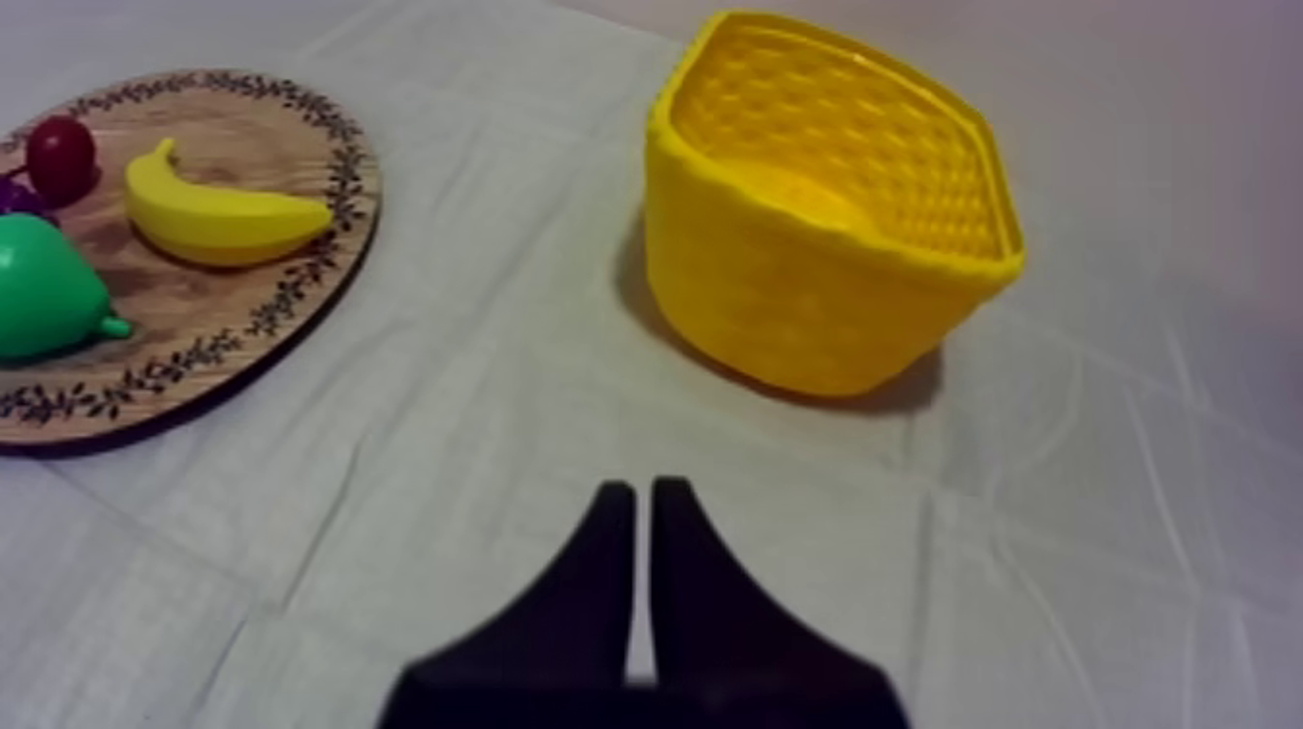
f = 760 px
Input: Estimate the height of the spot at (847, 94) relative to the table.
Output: roughly 0.073 m
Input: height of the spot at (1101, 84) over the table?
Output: roughly 0.117 m
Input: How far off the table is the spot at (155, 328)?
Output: roughly 0.000 m
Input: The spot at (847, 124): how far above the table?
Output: roughly 0.054 m
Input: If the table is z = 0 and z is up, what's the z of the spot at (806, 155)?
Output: roughly 0.024 m
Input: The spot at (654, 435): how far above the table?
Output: roughly 0.000 m
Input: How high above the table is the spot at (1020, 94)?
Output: roughly 0.073 m
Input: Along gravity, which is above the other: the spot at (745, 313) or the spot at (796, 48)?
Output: the spot at (796, 48)
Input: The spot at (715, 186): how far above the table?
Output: roughly 0.101 m
